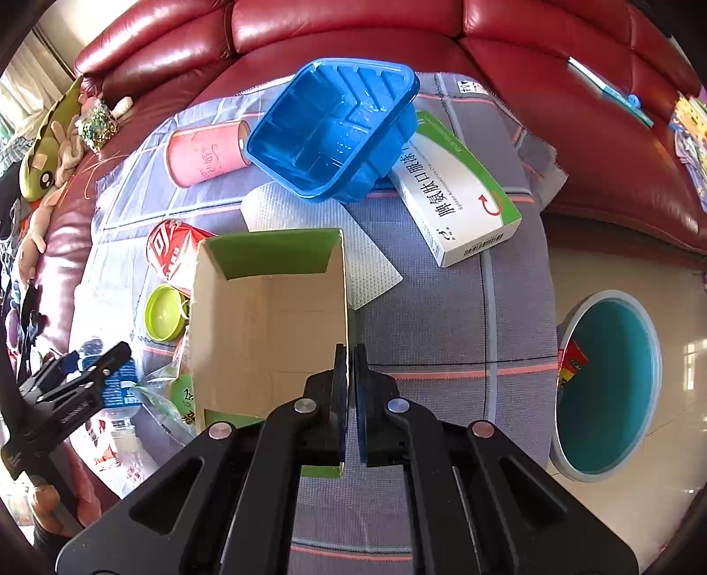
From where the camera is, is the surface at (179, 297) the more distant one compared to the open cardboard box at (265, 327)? yes
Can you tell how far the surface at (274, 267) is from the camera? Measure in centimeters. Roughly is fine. 16 cm
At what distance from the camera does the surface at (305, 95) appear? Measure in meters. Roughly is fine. 0.22 m
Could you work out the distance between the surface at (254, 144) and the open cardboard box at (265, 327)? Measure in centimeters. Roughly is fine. 18 cm
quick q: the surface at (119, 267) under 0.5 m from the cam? yes
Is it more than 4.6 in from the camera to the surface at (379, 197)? yes
